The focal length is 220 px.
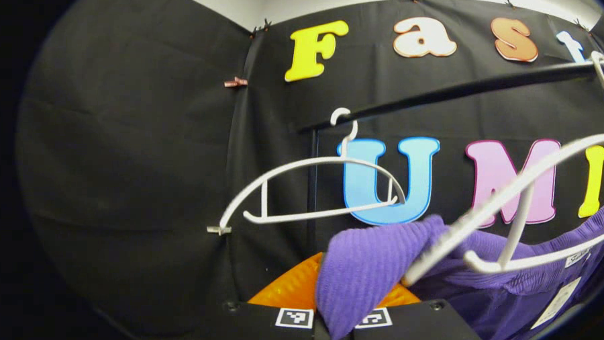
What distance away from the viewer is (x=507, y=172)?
40.1cm

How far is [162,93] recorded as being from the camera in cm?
64.6

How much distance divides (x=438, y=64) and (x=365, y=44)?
29.2cm

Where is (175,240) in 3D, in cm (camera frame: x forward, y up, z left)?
(69.6, -31.9, 50.3)

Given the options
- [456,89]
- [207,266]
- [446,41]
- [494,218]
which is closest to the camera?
[456,89]

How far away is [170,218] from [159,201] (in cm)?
8.6

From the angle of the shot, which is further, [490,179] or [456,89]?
[490,179]

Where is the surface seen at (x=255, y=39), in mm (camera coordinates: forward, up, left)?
(993, 824, 299)

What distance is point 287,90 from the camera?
0.814 m

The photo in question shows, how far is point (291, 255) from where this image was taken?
0.786 meters

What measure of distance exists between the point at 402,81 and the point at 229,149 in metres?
0.775

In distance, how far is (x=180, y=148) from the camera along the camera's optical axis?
0.741 m

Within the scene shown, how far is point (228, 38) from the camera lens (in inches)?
34.10

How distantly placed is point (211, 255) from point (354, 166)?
739mm

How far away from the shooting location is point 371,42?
0.639 metres

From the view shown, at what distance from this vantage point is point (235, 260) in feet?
2.966

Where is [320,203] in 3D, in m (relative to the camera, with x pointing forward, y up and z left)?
(0.725, -0.132, -0.061)

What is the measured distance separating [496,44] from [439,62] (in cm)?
28.4

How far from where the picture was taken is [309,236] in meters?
0.438

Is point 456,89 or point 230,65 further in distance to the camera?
point 230,65

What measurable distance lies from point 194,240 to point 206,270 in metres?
0.171

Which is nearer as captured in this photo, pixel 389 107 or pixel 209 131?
pixel 389 107

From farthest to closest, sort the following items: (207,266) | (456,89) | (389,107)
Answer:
(207,266) → (389,107) → (456,89)
